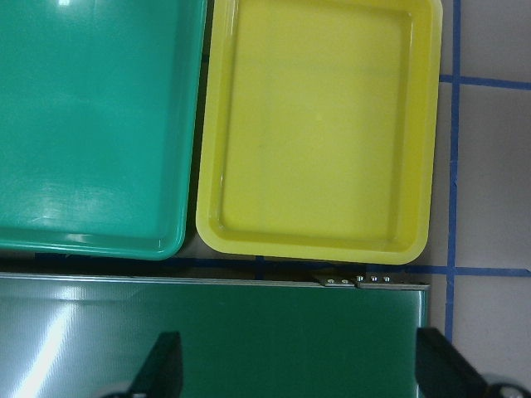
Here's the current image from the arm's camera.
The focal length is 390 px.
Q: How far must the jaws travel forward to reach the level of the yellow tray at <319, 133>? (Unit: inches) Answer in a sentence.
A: Counting only the direction the gripper points, the yellow tray at <319, 133> is ahead of the jaw tips by 12.3 inches.
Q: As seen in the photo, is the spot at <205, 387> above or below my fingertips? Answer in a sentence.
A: In the photo, the spot at <205, 387> is below the fingertips.
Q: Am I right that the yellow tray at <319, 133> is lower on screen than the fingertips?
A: No.
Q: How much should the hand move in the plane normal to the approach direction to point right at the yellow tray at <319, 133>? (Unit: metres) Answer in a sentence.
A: The gripper should go 0.050 metres to the right and 0.102 metres up.
